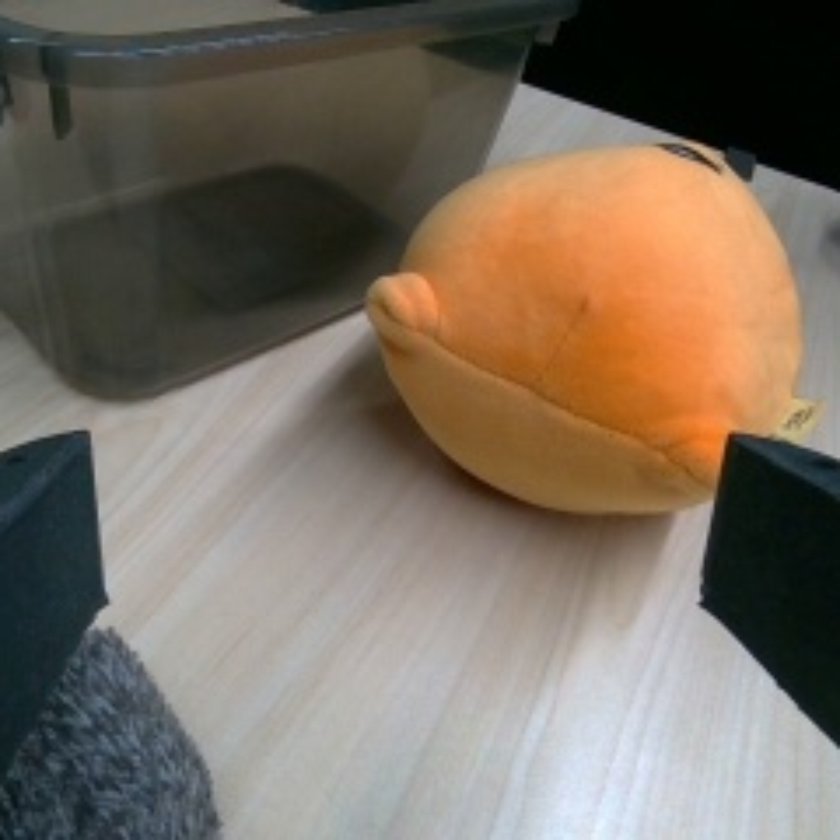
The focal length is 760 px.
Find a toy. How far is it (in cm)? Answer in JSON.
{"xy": [586, 306], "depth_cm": 20.1}
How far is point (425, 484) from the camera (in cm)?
26.6
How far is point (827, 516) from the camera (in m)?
0.079
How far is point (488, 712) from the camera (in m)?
0.208
